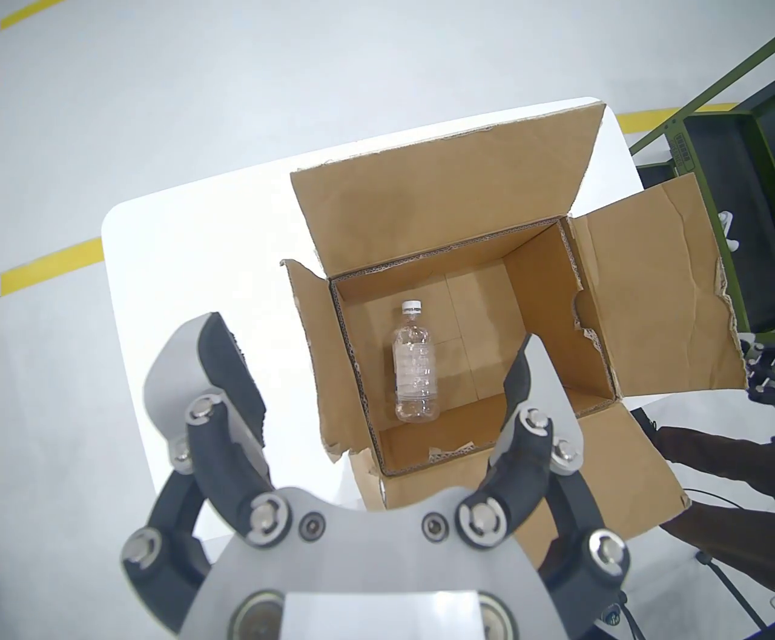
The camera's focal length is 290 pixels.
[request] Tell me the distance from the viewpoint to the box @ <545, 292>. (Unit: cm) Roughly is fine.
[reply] 42 cm.
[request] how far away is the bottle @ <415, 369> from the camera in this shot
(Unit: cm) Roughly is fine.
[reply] 43 cm.
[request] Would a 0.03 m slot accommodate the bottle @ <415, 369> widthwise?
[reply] No.
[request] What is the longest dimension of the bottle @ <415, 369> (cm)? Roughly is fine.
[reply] 18 cm.
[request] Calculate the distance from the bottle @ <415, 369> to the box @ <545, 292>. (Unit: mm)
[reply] 224 mm.
